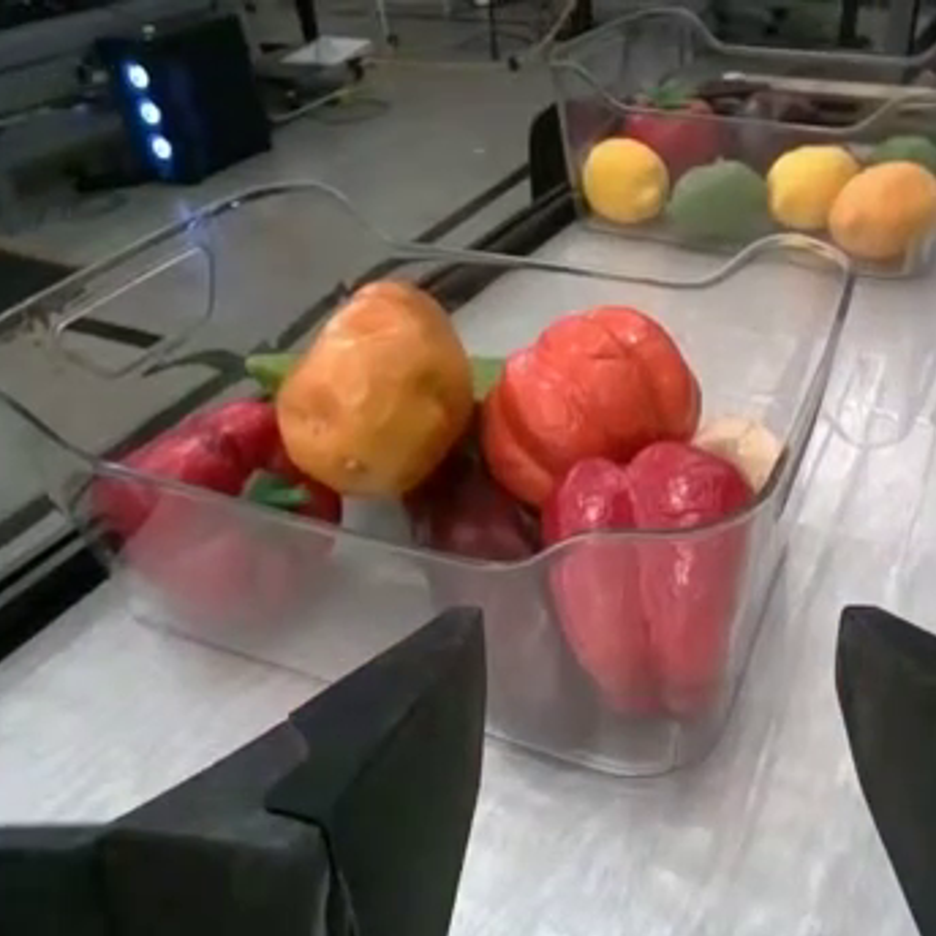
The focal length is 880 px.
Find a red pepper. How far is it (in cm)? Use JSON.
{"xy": [646, 589], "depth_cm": 24.0}
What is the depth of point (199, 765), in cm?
27.8
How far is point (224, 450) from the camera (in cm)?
29.9
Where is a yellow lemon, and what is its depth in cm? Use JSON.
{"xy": [621, 164], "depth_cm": 56.0}
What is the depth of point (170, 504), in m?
0.260
